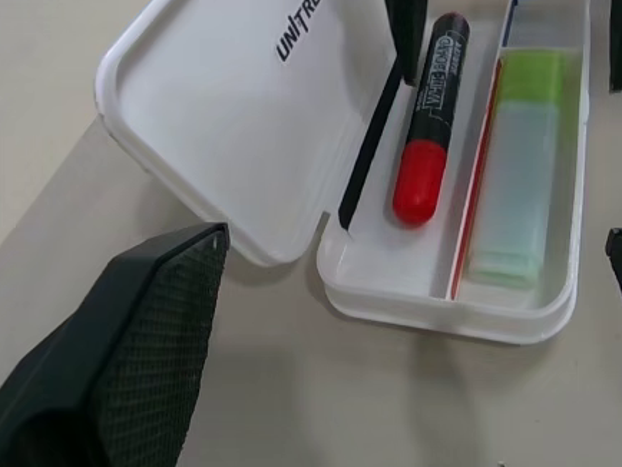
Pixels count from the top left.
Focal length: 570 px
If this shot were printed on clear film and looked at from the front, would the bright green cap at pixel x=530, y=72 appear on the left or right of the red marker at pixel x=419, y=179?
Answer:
Right.
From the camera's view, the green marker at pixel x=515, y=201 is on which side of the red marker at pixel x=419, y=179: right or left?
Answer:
Right.
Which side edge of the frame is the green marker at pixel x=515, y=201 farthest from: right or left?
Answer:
Left.
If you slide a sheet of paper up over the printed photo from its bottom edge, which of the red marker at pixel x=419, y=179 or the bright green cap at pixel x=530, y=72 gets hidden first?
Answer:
The red marker.
